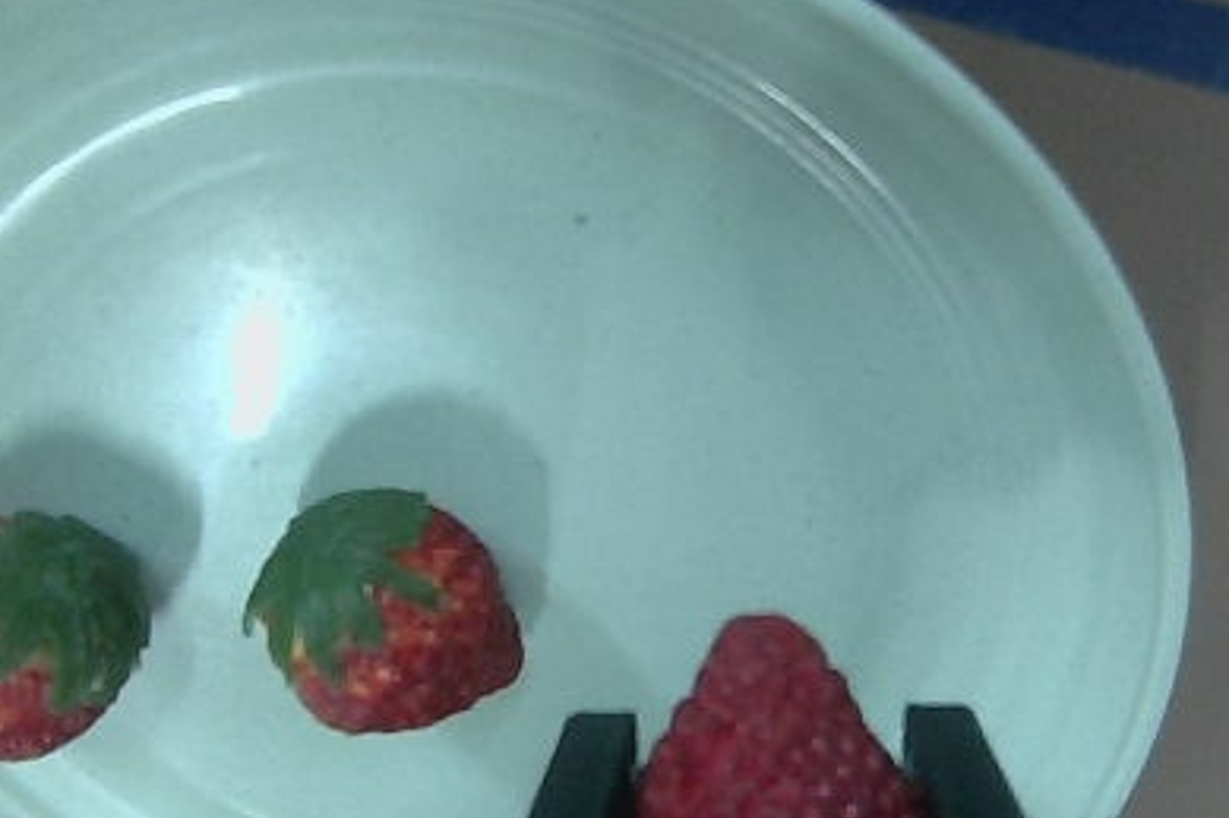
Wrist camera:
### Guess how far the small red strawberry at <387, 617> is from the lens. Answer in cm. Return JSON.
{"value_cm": 18.1}

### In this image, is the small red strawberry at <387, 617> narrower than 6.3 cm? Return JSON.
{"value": true}

